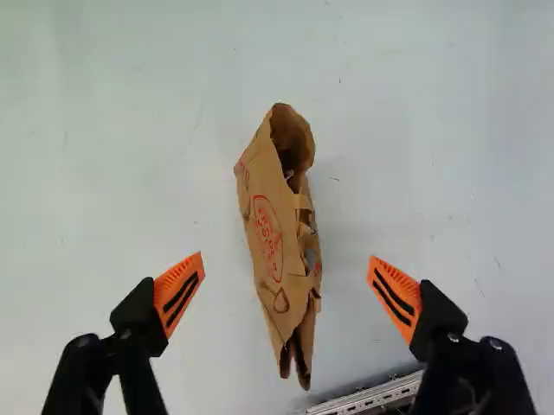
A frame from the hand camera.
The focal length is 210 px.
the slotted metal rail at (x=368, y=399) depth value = 22 inches
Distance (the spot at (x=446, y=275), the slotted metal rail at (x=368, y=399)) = 16 inches
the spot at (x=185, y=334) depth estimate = 26 inches
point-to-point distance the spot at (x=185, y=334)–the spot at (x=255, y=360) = 9 inches
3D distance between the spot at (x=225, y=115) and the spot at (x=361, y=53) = 16 inches
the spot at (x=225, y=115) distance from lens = 23 inches
